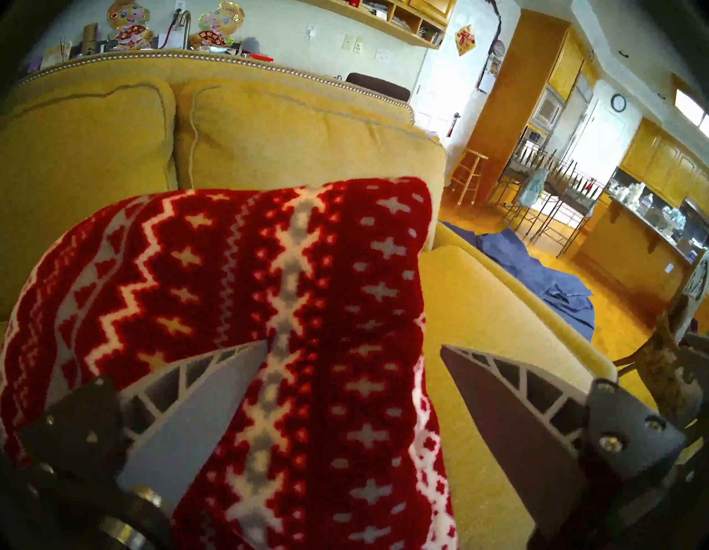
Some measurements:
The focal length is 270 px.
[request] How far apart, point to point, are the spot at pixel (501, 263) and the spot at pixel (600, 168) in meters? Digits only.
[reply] 3.33
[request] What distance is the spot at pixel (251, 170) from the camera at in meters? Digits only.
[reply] 0.41
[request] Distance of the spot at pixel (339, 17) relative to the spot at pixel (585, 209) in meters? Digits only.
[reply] 2.94
